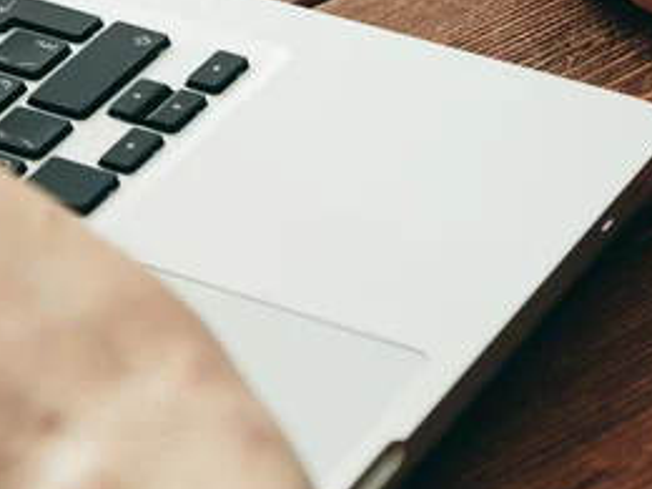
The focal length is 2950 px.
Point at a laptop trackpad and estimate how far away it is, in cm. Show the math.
Pixel: (307, 369)
Edges: (156, 272), (379, 417)
Size in pixels = √((379 − 156)² + (417 − 272)²) = 266 px
Physical size ≈ 5.5 cm
Distance from the camera = focal length × physical size / size in pixels = 2950 × 5.5 / 266 = 61.0 cm
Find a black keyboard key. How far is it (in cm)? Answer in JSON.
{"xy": [26, 13], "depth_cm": 69.7}
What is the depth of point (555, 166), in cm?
65.2
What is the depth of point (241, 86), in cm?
68.1
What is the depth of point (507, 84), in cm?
67.5
